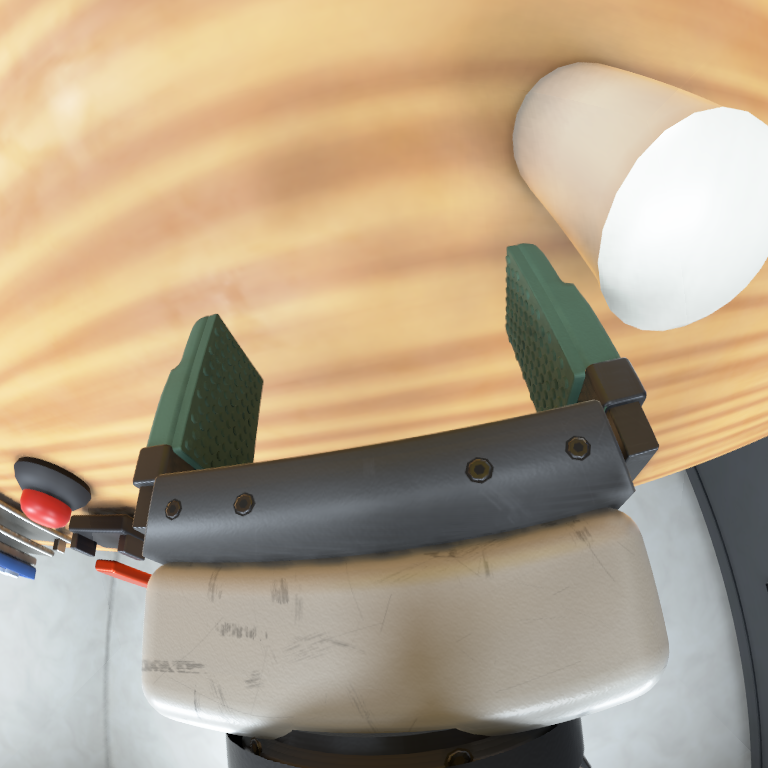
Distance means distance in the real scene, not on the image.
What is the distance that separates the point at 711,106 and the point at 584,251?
6.0 centimetres

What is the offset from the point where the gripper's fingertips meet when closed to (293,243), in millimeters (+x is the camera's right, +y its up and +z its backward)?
(-35, 41, -34)

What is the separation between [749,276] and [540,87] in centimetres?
10.0

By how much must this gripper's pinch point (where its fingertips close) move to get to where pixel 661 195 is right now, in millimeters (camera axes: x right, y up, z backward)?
(70, 22, 62)

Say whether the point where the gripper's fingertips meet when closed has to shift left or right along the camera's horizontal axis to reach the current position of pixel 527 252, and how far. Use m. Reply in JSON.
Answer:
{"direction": "right", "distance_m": 0.047}

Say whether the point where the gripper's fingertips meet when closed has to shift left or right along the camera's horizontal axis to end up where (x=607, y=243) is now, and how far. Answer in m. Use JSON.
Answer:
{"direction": "right", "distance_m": 0.062}

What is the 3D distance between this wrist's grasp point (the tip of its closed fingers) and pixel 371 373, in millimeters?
111

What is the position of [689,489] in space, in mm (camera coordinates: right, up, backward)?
(2598, -897, -2507)

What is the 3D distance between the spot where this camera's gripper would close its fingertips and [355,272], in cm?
5.9

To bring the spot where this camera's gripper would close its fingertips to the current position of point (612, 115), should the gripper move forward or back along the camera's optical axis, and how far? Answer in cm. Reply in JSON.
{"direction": "back", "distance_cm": 5.5}

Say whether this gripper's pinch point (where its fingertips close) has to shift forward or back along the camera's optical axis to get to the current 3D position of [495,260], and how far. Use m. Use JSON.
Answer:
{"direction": "forward", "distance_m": 0.049}

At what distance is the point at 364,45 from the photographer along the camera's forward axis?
9.8 centimetres

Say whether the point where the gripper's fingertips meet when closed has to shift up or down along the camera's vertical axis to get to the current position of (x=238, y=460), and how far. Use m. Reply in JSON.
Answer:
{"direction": "down", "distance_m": 0.046}

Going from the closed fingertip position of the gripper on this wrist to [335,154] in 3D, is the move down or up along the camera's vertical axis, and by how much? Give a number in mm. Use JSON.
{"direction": "up", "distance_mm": 67}

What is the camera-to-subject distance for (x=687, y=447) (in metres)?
0.413

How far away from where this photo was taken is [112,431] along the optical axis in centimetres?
26.9

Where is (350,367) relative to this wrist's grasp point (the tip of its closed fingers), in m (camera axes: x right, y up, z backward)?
(-0.015, -0.012, -0.104)

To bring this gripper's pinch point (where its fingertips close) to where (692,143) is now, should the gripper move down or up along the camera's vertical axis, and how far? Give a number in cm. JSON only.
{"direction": "up", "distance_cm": 3.3}

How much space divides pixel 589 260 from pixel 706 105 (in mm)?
59

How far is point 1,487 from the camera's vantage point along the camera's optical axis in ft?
1.221
